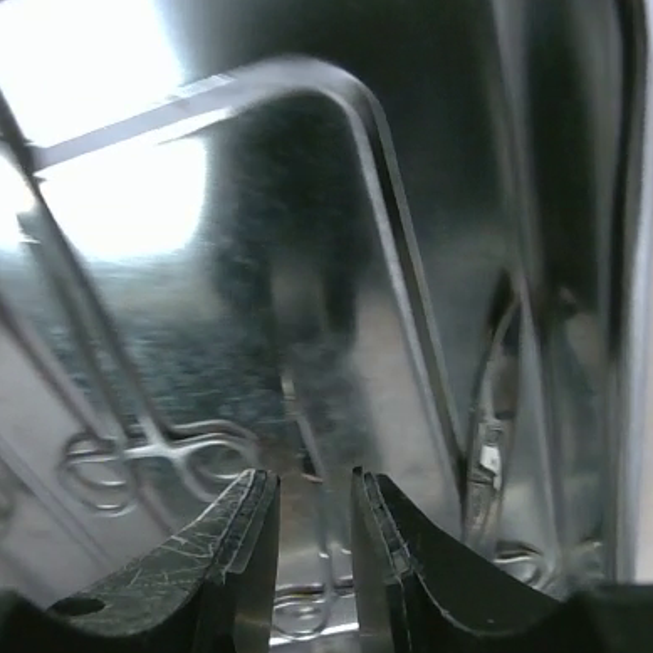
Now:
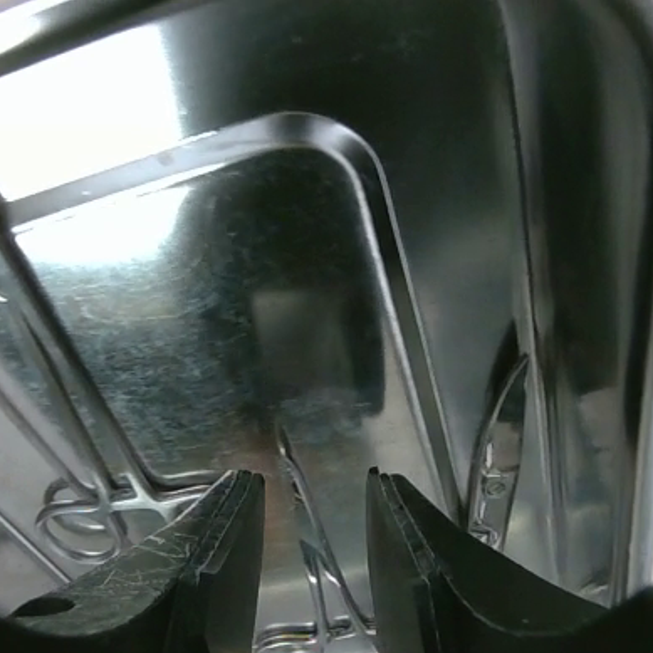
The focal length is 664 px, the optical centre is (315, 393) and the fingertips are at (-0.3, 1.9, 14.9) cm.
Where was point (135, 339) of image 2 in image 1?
[152, 283]
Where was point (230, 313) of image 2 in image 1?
[242, 255]
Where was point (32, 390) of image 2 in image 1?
[55, 335]
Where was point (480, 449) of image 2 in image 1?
[478, 396]
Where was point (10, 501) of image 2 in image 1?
[31, 452]
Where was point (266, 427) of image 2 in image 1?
[274, 373]
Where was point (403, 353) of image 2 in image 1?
[403, 296]
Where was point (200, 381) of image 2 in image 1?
[213, 325]
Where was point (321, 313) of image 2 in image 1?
[325, 254]
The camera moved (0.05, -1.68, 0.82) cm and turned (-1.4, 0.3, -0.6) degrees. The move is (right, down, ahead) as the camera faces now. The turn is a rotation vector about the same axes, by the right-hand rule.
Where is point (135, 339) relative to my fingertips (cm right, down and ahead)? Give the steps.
In image 1: (152, 283)
Lens distortion: small
Without the rotation = (152, 283) rotated by (1.4, -0.3, 0.6) degrees = (149, 264)
Shift in y = 264 - 339 = -75 px
Pixels from centre = 264 - 393 = -129 px
Depth = (focal length * move down - pixels from centre * move ahead) / shift = (664 * (-1.68) - (-129) * 0.82) / (-75) = (-1115.52 - (-105.78)) / (-75) = -1009.74 / (-75) = 13.5 cm
Right of the camera = (x - centre x) * depth / focal length = (135 - 315) * 13.5 / 664 = -3.7 cm
Down from the camera = (y - centre y) * depth / focal length = (339 - 393) * 13.5 / 664 = -1.1 cm
Offset = (right, down, depth) - fingertips = (-3.7, -1.1, 13.5) - (-0.3, 1.9, 14.9) = (-3.4, -3.0, -1.4) cm
Would closing now pinch that exact spot? no
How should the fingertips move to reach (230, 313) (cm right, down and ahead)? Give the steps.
In image 1: (242, 255)
Lens distortion: small
Without the rotation = (242, 255) rotated by (1.4, -0.3, 0.6) degrees = (240, 237)
Shift in y = 237 - 313 = -76 px
Pixels from centre = 237 - 393 = -156 px
Depth = (focal length * move down - pixels from centre * move ahead) / shift = (664 * (-1.68) - (-156) * 0.82) / (-76) = (-1115.52 - (-127.92)) / (-76) = -987.6 / (-76) = 13.0 cm
Right of the camera = (x - centre x) * depth / focal length = (230 - 315) * 13.0 / 664 = -1.7 cm
Down from the camera = (y - centre y) * depth / focal length = (313 - 393) * 13.0 / 664 = -1.6 cm
Offset = (right, down, depth) - fingertips = (-1.7, -1.6, 13.0) - (-0.3, 1.9, 14.9) = (-1.4, -3.5, -1.9) cm
Would closing now pinch that exact spot? no
